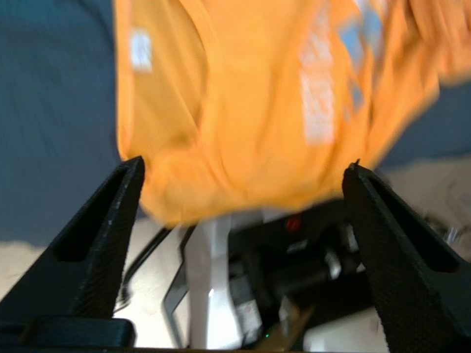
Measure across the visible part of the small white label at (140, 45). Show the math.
Real size ≈ 3.0 cm
Edges: (140, 29), (141, 71)
Apparent size = sqrt((141 - 140)^2 + (71 - 29)^2) = 42 px
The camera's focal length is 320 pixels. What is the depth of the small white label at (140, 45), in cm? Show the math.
Distance from the camera = focal length * real size / apparent size = 320 * 3.0 / 42 = 22.9 cm
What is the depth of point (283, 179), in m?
0.285
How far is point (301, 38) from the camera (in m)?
0.261
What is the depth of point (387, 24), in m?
0.268
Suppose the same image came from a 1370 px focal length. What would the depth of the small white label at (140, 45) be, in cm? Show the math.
Distance from the camera = focal length * real size / apparent size = 1370 * 3.0 / 42 = 97.9 cm
